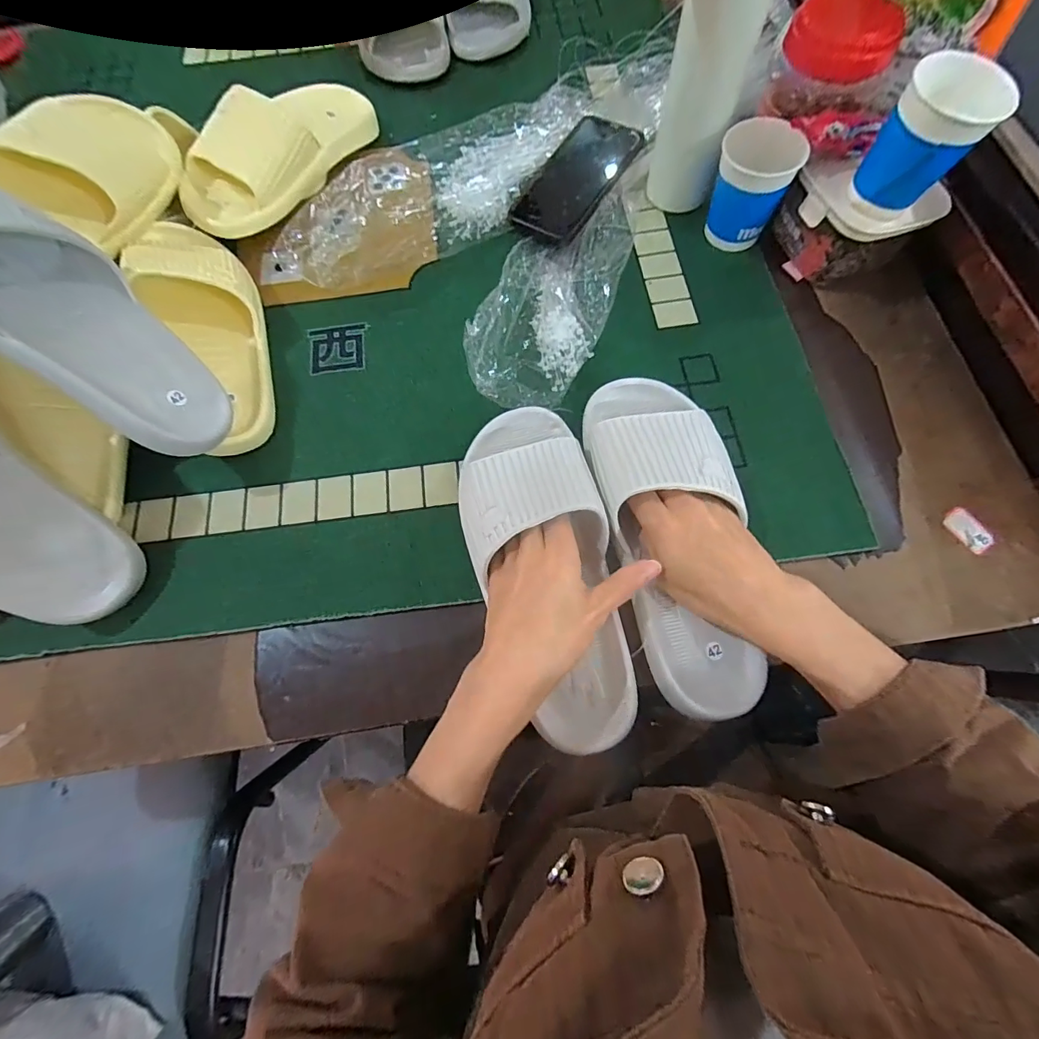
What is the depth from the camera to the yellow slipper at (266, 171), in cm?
48.0
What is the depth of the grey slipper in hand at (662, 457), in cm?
34.1
